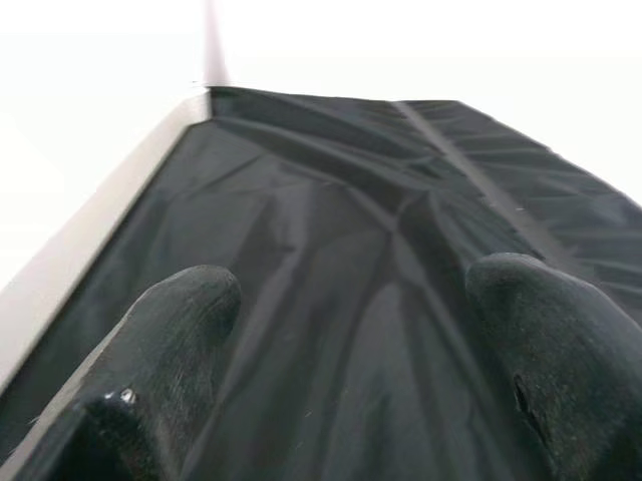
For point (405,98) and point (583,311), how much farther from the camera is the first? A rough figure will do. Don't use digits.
Forty-six centimetres.
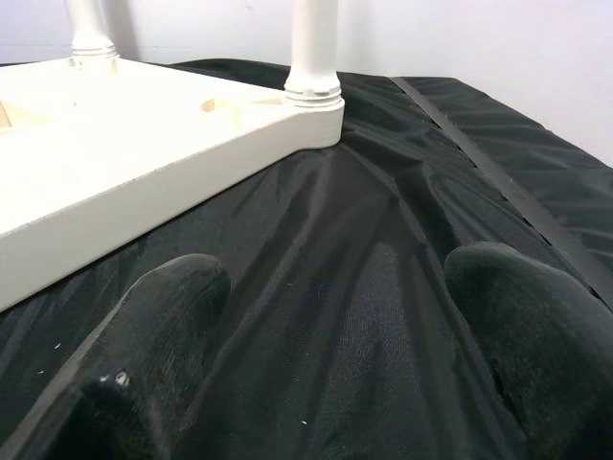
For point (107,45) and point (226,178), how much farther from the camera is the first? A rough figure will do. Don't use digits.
Twenty-two centimetres.
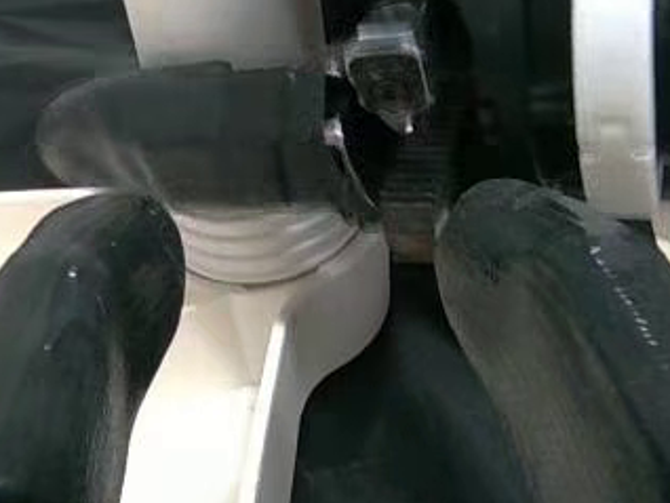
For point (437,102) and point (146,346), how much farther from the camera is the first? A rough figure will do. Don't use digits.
Three centimetres.
